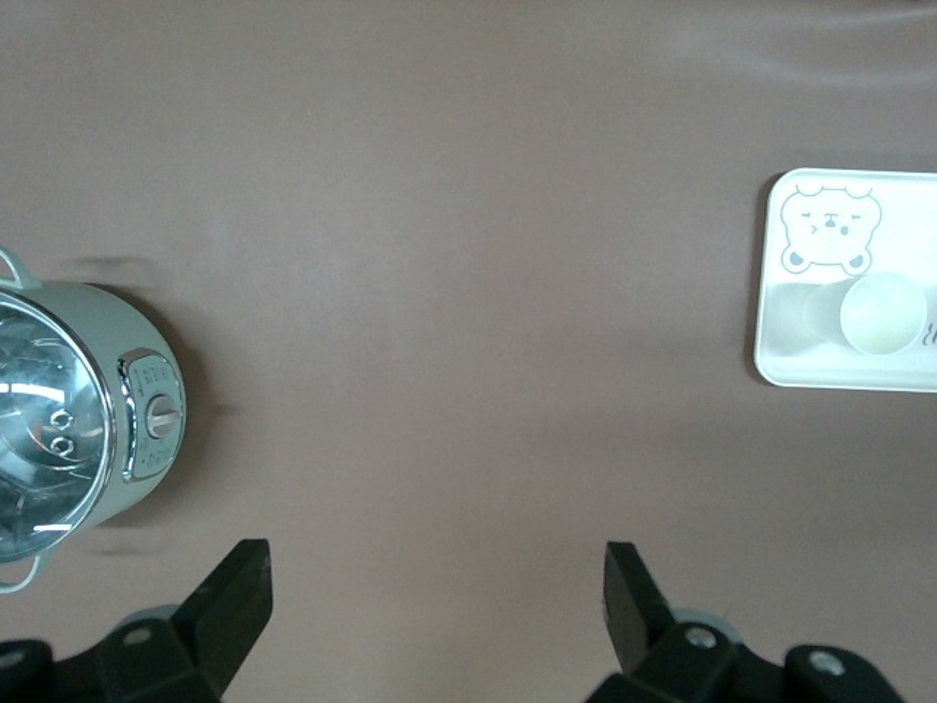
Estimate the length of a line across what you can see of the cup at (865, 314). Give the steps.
Actual size ≈ 6.8 cm
Edges: (865, 276), (865, 352)
Size in pixels = 352 - 276 = 76 px
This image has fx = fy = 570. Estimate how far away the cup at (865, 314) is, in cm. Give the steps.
Depth = focal length × actual size / size in pixels = 570 × 6.8 / 76 = 51.0 cm
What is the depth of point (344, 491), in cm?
61.5
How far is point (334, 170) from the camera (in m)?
0.58
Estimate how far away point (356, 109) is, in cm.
57.4
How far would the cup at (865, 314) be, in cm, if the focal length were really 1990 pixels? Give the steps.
Depth = focal length × actual size / size in pixels = 1990 × 6.8 / 76 = 178.1 cm
